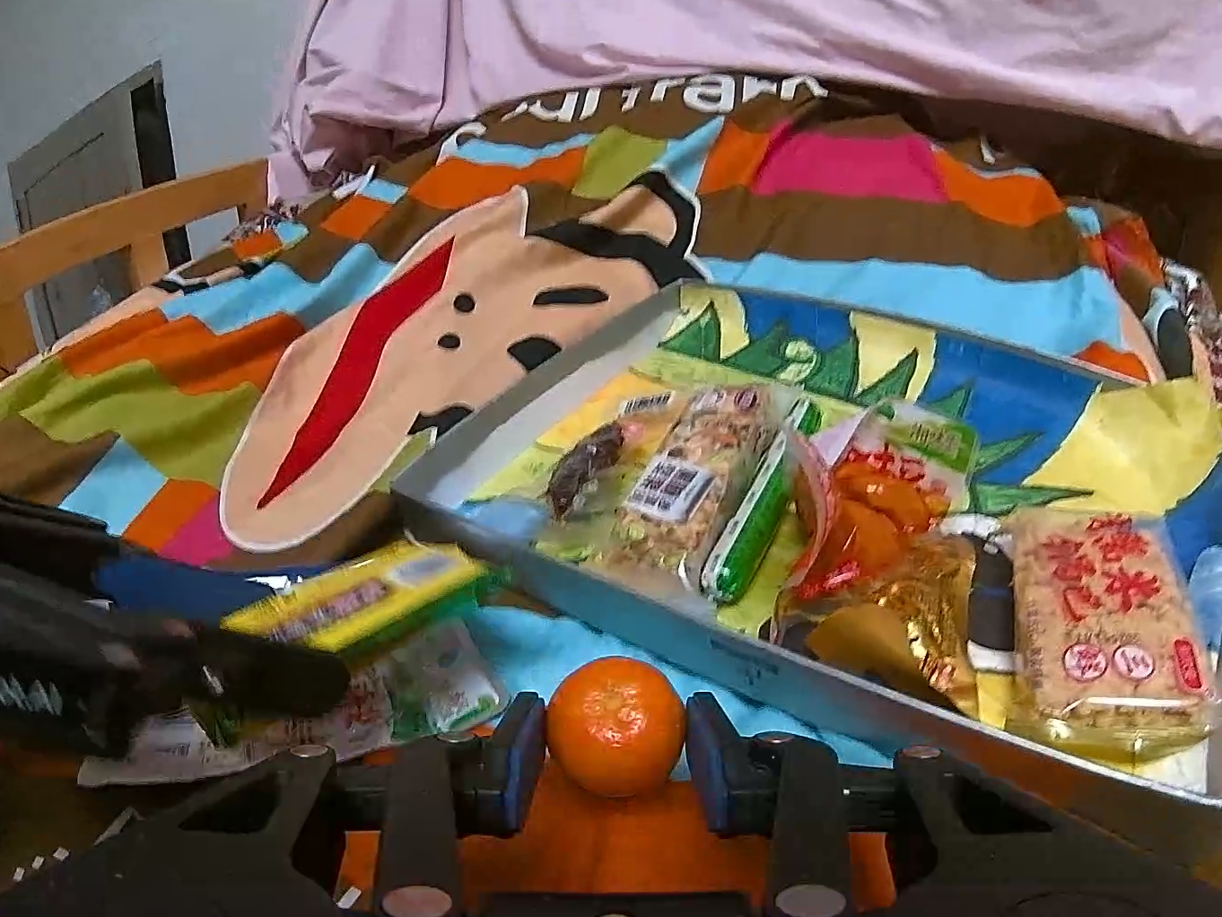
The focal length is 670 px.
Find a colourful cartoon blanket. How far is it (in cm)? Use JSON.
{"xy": [447, 308], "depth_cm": 39.1}
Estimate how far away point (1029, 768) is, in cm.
14.7
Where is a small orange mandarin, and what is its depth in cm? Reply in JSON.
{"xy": [616, 723], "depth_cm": 13.1}
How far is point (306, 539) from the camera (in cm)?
29.5
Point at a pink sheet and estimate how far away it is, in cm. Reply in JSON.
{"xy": [787, 11], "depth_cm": 45.8}
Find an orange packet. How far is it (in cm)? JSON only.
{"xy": [886, 504], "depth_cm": 23.3}
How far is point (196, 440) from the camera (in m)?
0.332
